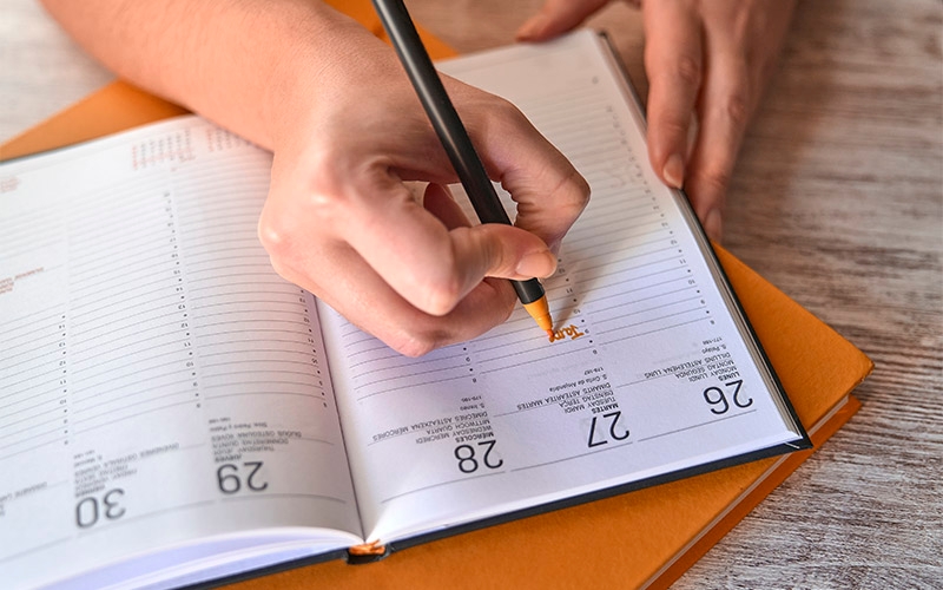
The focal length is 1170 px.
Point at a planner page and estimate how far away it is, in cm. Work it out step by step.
Pixel: (600, 354)
Edges: (455, 524), (643, 120)
Apparent span = sqrt((643 - 455)^2 + (524 - 120)^2) = 446 px
Actual span: about 15.0 cm
Distance from the camera = focal length * actual span / apparent span = 1170 * 15.0 / 446 = 39.3 cm
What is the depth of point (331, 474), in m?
0.374
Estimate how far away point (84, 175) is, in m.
0.456
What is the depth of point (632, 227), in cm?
43.2
